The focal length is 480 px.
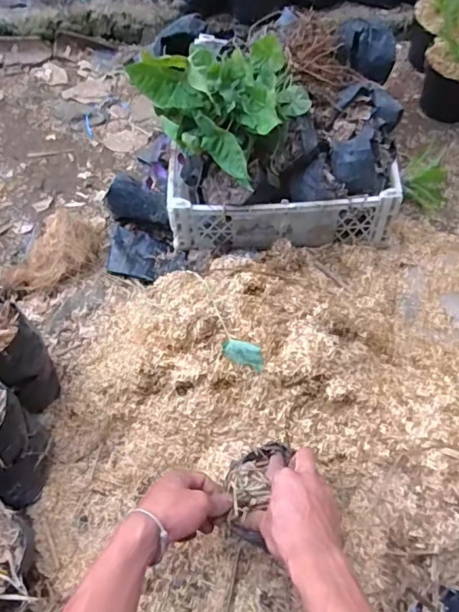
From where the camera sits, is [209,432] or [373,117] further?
[373,117]

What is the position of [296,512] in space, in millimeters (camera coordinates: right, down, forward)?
(67, 207, 482)

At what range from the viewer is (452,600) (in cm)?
53.9

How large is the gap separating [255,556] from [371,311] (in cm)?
40.8

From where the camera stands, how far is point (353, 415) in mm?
659

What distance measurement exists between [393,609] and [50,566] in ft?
1.343

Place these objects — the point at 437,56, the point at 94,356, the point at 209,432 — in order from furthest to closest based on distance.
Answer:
the point at 437,56 → the point at 94,356 → the point at 209,432

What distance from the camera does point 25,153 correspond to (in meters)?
1.079

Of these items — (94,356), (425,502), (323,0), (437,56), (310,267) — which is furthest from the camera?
(323,0)

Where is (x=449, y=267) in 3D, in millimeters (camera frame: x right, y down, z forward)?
(399, -70, 875)

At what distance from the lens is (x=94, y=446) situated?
2.286 ft

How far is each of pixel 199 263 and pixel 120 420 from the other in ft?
0.996

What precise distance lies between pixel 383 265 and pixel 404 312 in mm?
94

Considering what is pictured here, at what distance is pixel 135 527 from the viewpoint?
0.446 m

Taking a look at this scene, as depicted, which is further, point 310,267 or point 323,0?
point 323,0

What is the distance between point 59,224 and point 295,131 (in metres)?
0.433

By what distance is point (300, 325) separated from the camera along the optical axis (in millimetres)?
675

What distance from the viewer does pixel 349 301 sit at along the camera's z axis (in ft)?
2.654

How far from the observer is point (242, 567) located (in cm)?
61.2

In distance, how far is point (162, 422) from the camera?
0.692 metres

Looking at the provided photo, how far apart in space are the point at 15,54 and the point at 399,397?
4.111 ft

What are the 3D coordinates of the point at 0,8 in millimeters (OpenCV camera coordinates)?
(-603, -786, 1273)

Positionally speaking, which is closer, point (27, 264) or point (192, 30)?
point (27, 264)
